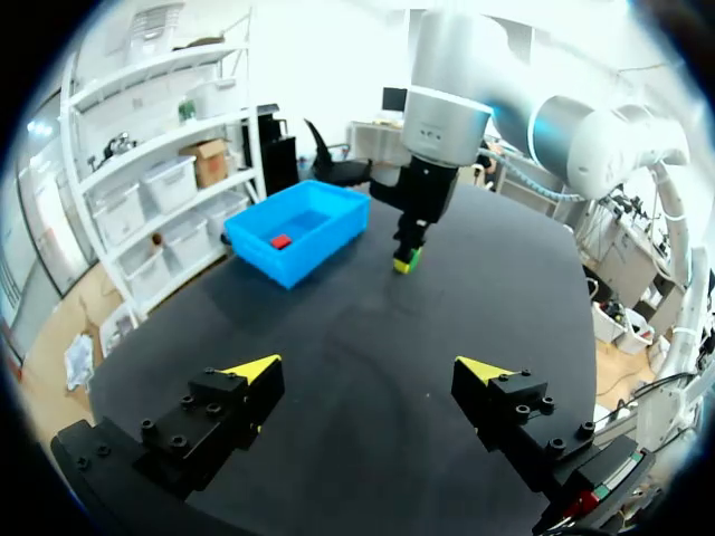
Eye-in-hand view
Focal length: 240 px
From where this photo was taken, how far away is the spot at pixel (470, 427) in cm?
approximately 20.2 cm
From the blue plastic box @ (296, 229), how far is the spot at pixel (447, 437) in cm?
approximately 43.9 cm
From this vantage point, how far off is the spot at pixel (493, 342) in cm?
approximately 28.9 cm
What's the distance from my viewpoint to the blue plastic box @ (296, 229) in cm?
approximately 46.2 cm
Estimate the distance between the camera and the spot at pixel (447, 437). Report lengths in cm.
approximately 19.6 cm
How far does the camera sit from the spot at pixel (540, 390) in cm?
approximately 6.2 cm
